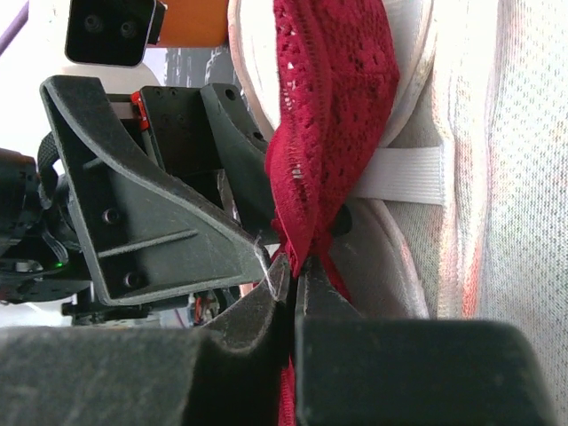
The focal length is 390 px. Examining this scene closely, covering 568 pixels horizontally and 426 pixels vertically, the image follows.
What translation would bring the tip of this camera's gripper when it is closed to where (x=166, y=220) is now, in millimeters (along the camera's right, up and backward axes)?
(-51, 16, -6)

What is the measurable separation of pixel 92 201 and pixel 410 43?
0.146m

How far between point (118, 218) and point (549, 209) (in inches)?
6.33

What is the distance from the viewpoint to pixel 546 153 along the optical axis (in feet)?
0.385

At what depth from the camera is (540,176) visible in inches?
4.69

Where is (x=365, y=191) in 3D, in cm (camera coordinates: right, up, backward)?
(3.9, 1.0, -18.3)

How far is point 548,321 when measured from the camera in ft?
0.383

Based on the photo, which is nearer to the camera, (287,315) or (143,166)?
(287,315)

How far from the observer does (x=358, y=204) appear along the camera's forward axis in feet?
0.618

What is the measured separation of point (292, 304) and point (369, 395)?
73 millimetres

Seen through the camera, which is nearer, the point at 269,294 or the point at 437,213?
the point at 269,294

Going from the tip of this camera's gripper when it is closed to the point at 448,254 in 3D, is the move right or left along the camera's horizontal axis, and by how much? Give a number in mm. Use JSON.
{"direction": "right", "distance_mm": 56}

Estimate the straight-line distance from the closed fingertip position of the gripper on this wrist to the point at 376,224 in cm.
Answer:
5.0

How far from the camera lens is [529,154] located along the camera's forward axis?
0.122 m

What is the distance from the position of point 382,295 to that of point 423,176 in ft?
0.202

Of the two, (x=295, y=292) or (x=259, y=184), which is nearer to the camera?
(x=295, y=292)

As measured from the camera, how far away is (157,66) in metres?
0.672

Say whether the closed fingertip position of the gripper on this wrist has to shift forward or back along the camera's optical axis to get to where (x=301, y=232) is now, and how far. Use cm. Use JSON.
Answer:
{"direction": "back", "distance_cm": 2.0}

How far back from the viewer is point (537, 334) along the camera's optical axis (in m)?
0.120

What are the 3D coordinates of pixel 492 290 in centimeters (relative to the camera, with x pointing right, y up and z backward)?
(7.6, -2.8, -13.3)

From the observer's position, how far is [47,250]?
0.887 ft

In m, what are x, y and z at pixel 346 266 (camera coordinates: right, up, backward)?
(0.033, -0.028, -0.200)

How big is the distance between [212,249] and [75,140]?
73 millimetres

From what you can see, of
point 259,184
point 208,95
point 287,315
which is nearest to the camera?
point 287,315

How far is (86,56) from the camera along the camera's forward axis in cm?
20.4

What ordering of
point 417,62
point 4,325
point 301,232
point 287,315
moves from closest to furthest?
1. point 287,315
2. point 301,232
3. point 417,62
4. point 4,325
